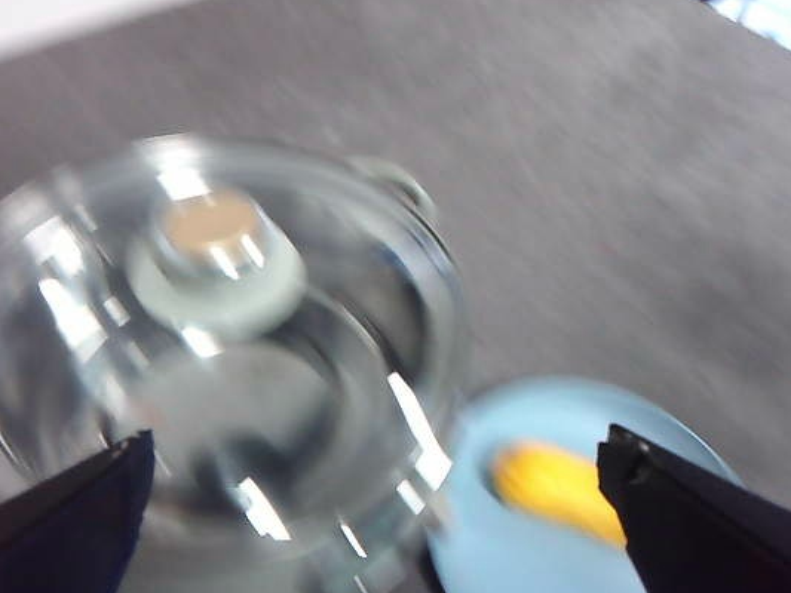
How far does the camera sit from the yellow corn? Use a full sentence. From where the picture was taken, the yellow corn is about 101 mm away.
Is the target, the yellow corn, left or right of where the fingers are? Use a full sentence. Relative to my fingers, the yellow corn is on my right.
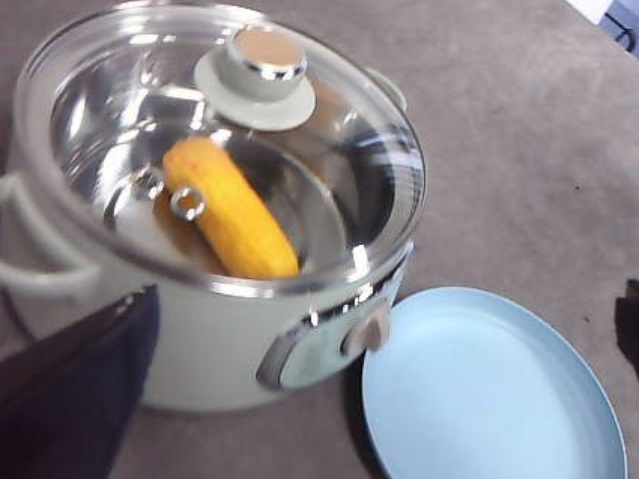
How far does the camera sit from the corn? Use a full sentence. From where the picture was taken, the corn is about 420 mm away.
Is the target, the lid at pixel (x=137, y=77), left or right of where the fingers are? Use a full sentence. Relative to my fingers, the lid at pixel (x=137, y=77) is on my left.
